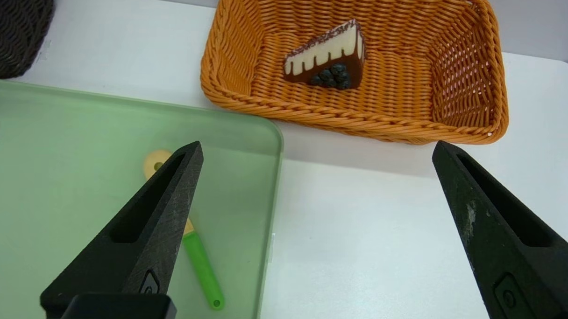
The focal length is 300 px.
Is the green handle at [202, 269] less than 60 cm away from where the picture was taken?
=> Yes.
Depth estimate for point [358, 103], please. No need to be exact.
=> About 37 cm.
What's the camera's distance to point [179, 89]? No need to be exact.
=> About 38 cm.
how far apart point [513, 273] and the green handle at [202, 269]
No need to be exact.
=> About 27 cm.
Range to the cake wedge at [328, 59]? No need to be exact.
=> About 33 cm.
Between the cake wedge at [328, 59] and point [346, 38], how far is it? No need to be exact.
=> About 3 cm.
